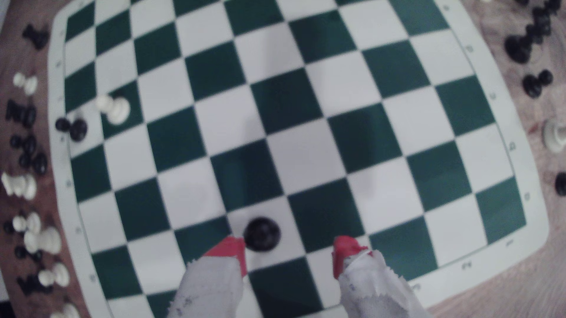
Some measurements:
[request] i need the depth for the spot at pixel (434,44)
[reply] around 8.4 inches
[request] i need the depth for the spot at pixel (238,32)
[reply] around 8.6 inches
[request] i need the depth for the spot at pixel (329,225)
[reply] around 8.2 inches
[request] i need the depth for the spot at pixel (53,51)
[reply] around 8.9 inches
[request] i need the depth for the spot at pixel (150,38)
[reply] around 8.7 inches
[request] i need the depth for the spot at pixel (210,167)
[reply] around 8.4 inches
